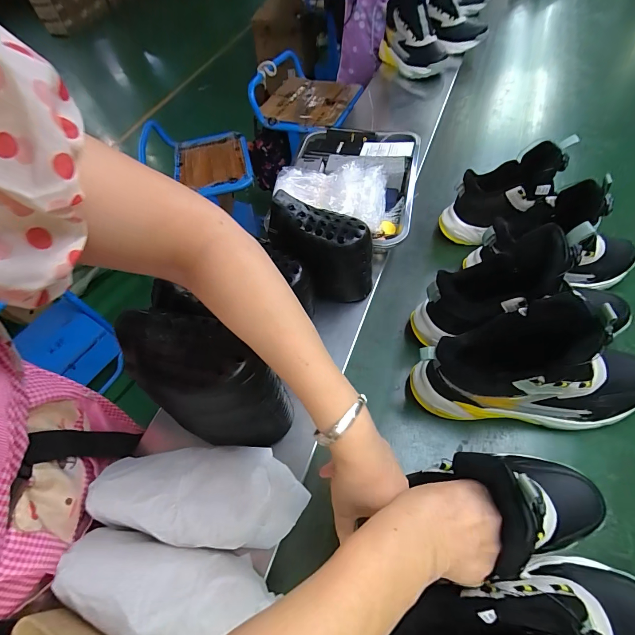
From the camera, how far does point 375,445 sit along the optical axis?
0.272 metres

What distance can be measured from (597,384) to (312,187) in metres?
0.499

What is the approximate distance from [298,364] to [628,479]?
45.0cm

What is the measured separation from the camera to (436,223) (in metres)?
0.647

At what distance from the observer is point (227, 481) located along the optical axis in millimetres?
355

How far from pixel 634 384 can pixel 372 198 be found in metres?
0.430

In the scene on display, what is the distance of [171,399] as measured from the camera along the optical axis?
1.168 feet

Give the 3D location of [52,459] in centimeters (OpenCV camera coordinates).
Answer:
(-27.9, 14.9, 33.8)

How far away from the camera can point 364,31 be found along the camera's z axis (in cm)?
122.6

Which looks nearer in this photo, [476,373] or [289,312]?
[289,312]

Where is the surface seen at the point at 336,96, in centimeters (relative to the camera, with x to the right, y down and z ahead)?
(7.0, -82.4, 122.6)

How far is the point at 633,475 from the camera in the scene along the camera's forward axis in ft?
1.343

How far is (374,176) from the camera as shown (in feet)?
1.809

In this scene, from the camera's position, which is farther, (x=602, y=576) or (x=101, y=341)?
(x=101, y=341)

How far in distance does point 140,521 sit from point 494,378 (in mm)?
409

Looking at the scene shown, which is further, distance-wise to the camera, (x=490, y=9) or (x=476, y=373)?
(x=490, y=9)

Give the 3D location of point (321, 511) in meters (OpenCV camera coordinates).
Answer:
(0.005, 0.245, 0.413)

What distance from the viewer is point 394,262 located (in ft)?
2.010

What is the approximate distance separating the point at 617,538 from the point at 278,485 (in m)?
0.384

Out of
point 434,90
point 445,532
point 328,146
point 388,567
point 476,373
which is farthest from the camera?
point 434,90

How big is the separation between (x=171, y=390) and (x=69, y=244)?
0.211 meters

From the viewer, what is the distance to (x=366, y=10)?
1.134m

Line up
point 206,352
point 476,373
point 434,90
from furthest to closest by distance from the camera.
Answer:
point 434,90 → point 476,373 → point 206,352
